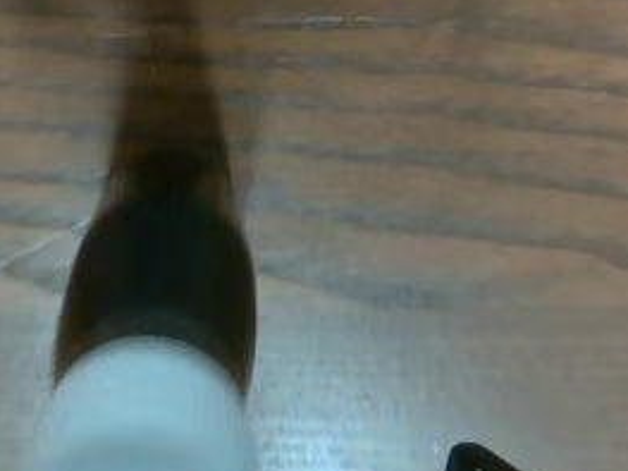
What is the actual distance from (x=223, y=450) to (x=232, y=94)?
11.3 centimetres

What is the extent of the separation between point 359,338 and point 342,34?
78 mm

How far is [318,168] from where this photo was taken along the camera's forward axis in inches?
7.75

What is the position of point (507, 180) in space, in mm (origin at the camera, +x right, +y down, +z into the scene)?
(46, -14, 204)

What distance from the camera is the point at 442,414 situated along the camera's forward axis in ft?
0.72

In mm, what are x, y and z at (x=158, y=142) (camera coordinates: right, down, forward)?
(-39, -23, 189)

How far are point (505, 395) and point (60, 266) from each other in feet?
0.40

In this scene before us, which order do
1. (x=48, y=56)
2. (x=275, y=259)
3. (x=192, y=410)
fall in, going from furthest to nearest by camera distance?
(x=275, y=259) → (x=48, y=56) → (x=192, y=410)

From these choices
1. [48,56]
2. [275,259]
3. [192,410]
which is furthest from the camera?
[275,259]

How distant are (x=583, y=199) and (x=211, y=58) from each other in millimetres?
99

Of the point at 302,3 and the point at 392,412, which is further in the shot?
the point at 392,412

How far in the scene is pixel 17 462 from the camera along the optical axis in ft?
0.68

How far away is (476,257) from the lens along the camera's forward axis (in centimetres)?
20.9

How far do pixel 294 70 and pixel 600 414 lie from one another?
12.3 centimetres

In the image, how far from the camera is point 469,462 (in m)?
0.09

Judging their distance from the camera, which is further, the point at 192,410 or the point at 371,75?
the point at 371,75

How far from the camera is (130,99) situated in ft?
0.61

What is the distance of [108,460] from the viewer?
0.289 feet

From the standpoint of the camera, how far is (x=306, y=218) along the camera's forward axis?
7.87 inches

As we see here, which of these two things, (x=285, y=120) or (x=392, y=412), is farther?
(x=392, y=412)

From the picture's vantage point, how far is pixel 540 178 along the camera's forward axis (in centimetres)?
20.5

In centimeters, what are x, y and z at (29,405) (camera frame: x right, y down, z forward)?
(-7.7, 4.7, 20.3)
